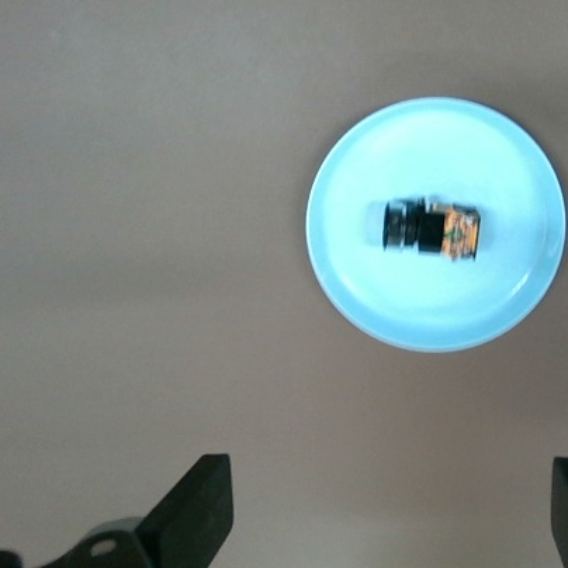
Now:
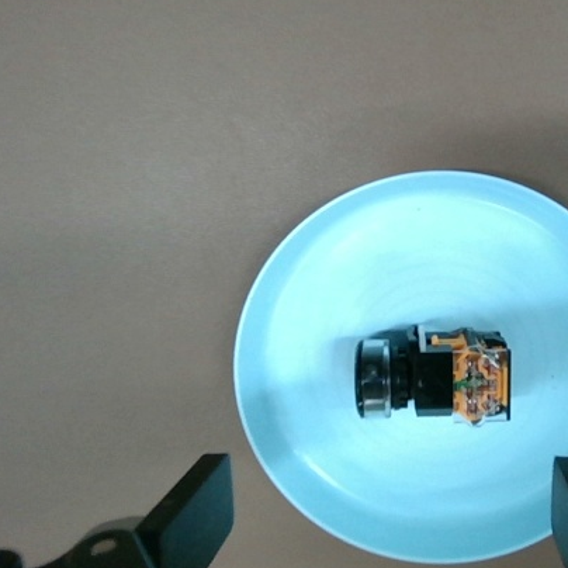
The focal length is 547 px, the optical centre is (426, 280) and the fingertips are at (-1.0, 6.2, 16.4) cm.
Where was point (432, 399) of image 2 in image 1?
[430, 241]
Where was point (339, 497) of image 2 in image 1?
[363, 304]
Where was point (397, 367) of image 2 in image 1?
[410, 220]
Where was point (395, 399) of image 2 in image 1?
[407, 240]
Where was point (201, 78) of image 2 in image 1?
[300, 17]
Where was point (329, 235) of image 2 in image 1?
[376, 132]
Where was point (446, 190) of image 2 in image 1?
[453, 111]
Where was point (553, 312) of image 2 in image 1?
[510, 199]
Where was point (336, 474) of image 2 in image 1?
[363, 288]
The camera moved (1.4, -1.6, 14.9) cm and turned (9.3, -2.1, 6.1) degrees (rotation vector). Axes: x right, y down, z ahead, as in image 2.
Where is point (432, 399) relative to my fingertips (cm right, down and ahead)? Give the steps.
Same point in image 1: (430, 241)
Lens distortion: small
With the camera's turn undone = (430, 241) rotated by (-9.3, 2.1, -6.1) degrees = (451, 329)
Parallax in y = 329 - 399 = -70 px
Pixels from centre = 329 - 280 = 49 px
Depth = (focal length * move down - pixels from centre * move ahead) / parallax = (547 * (-1.6) - 49 * 14.9) / (-70) = (-875.2 - 730.1) / (-70) = -1605.3 / (-70) = 22.9 cm
Right of the camera = (x - centre x) * depth / focal length = (432 - 426) * 22.9 / 547 = 0.3 cm
Down from the camera = (y - centre y) * depth / focal length = (399 - 280) * 22.9 / 547 = 5.0 cm
Offset = (right, down, depth) - fingertips = (0.3, 5.0, 22.9) - (-1.0, 6.2, 16.4) = (1.3, -1.2, 6.5) cm
Between the fingers? no
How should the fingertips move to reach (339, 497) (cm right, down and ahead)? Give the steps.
Same point in image 1: (363, 304)
Lens distortion: small
With the camera's turn undone = (363, 304) rotated by (-9.3, 2.1, -6.1) degrees = (390, 400)
Parallax in y = 400 - 497 = -97 px
Pixels from centre = 400 - 280 = 120 px
Depth = (focal length * move down - pixels from centre * move ahead) / parallax = (547 * (-1.6) - 120 * 14.9) / (-97) = (-875.2 - 1788) / (-97) = -2663.2 / (-97) = 27.5 cm
Right of the camera = (x - centre x) * depth / focal length = (339 - 426) * 27.5 / 547 = -4.4 cm
Down from the camera = (y - centre y) * depth / focal length = (497 - 280) * 27.5 / 547 = 10.9 cm
Offset = (right, down, depth) - fingertips = (-4.4, 10.9, 27.5) - (-1.0, 6.2, 16.4) = (-3.4, 4.7, 11.1) cm
Between the fingers? no
